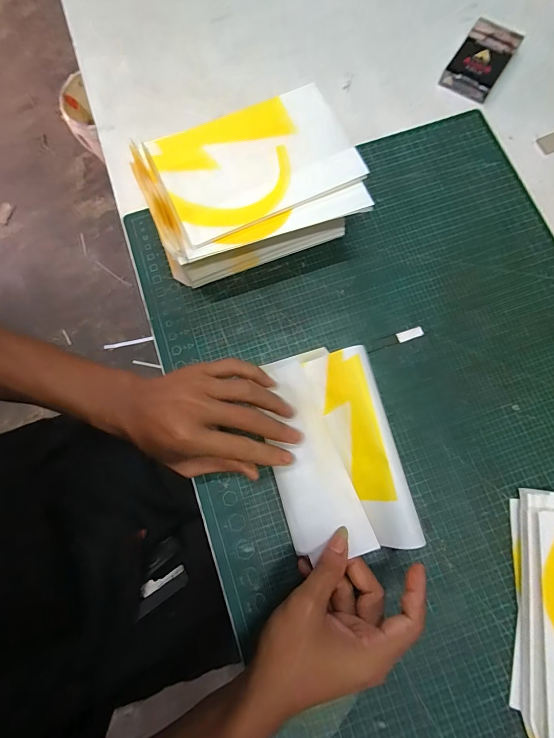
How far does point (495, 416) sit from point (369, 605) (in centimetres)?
21.6

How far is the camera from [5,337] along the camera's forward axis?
338 mm

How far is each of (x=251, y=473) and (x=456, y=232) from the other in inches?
13.66

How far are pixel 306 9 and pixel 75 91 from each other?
39.48 inches

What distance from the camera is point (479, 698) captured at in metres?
0.307

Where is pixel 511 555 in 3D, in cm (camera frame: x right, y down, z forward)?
(21.8, 17.3, 33.2)

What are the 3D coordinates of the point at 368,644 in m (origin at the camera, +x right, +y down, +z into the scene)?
(0.064, 0.191, 0.249)

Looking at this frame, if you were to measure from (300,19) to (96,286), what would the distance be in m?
0.993

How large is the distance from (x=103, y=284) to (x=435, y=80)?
108.1cm

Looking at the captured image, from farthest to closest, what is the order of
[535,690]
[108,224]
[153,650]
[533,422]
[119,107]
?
[108,224], [119,107], [153,650], [533,422], [535,690]

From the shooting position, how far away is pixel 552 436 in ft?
1.170

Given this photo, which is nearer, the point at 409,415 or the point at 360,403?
the point at 360,403

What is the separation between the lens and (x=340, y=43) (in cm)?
46.3

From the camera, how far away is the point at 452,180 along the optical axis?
1.377 feet

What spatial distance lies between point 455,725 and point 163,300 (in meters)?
0.478

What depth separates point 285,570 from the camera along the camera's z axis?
33.1 centimetres

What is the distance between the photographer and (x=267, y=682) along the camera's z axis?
247mm

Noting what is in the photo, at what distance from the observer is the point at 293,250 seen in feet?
1.314

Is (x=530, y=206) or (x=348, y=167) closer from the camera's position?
(x=348, y=167)

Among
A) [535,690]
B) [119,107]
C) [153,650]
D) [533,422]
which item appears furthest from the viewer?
[119,107]

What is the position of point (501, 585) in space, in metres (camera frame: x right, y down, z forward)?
(0.205, 0.198, 0.327)

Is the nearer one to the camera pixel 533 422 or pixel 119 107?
pixel 533 422

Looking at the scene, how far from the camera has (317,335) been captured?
0.384 metres
